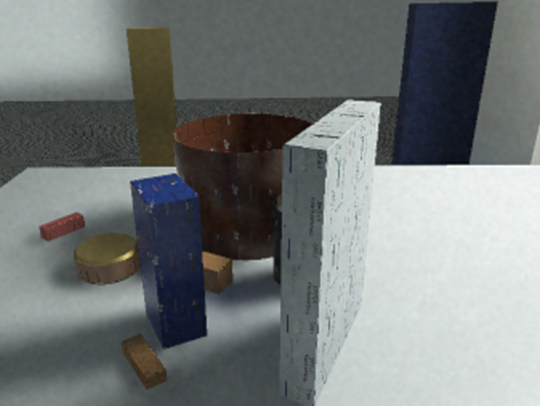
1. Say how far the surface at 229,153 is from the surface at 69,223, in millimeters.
approx. 316 mm
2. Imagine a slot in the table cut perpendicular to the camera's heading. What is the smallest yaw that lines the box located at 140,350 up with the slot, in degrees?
approx. 54°
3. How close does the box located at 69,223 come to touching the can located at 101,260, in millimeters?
approx. 97 mm
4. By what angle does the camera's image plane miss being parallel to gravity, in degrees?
approx. 24°
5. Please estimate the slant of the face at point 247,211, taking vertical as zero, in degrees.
approx. 6°
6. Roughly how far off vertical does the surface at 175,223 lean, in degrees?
approx. 0°
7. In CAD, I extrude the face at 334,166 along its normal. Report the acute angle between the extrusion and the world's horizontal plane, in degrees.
approx. 0°
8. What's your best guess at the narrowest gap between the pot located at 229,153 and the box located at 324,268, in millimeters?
approx. 105 mm
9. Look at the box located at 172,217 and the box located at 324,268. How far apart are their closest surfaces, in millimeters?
approx. 103 mm
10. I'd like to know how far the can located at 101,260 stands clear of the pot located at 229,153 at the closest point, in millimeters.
approx. 79 mm
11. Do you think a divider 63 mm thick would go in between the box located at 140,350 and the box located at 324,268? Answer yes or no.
yes
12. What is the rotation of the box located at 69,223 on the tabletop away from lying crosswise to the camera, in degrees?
approx. 53°
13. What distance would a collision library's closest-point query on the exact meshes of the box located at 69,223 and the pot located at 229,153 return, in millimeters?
approx. 170 mm
